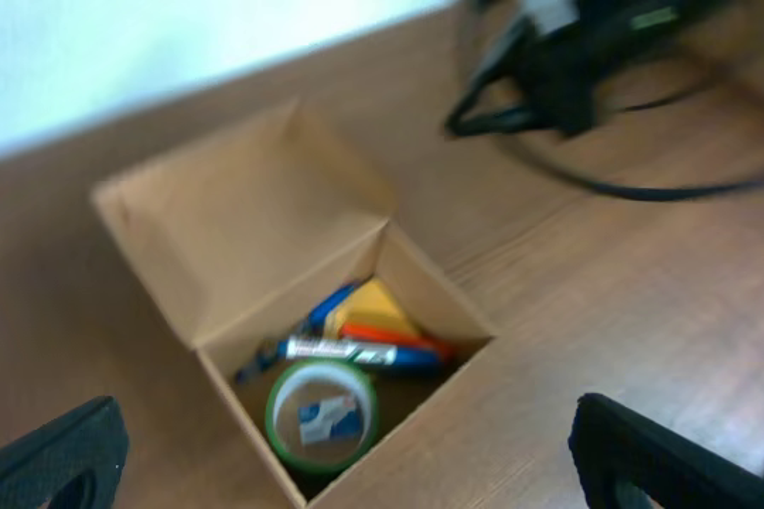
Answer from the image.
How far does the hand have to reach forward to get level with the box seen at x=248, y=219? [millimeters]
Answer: 294 millimeters
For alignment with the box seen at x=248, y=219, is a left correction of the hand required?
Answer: yes
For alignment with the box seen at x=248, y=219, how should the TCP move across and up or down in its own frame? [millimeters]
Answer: left: 90 millimeters, down: 73 millimeters
